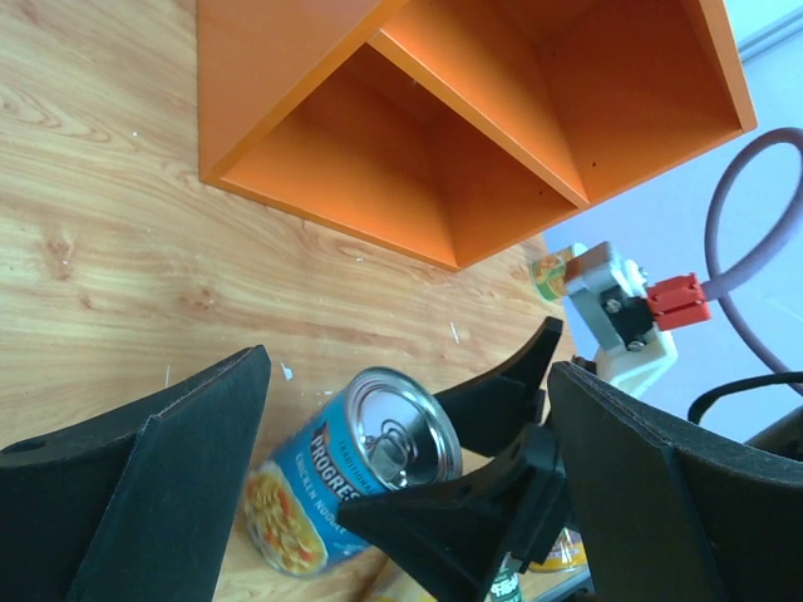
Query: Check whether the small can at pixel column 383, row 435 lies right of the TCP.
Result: no
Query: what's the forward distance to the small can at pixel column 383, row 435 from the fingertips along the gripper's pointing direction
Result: The small can at pixel column 383, row 435 is 3.1 centimeters ahead.
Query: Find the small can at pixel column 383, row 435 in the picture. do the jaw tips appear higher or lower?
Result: In the picture, the jaw tips appear higher than the small can at pixel column 383, row 435.
